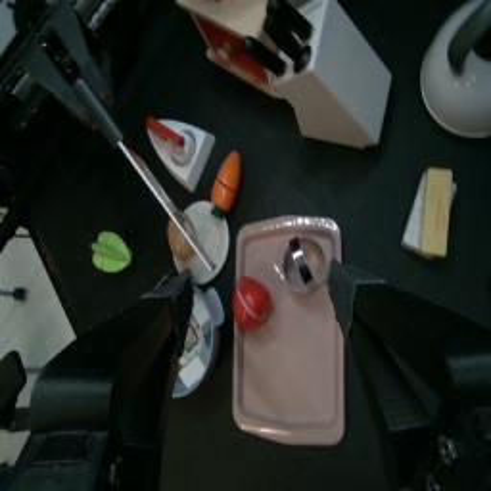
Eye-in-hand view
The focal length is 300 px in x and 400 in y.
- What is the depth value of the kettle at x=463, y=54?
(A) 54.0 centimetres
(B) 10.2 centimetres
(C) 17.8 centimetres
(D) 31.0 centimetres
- (D) 31.0 centimetres
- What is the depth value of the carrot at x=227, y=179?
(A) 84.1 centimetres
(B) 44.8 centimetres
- (B) 44.8 centimetres
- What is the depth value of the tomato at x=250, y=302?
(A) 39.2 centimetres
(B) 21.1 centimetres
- (A) 39.2 centimetres
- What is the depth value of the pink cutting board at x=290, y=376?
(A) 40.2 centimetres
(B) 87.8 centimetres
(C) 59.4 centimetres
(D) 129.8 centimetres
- (A) 40.2 centimetres
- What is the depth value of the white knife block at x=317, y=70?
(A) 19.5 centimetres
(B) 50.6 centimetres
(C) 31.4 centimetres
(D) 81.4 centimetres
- (C) 31.4 centimetres
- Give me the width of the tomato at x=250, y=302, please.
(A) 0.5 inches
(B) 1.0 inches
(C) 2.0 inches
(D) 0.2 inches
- (C) 2.0 inches
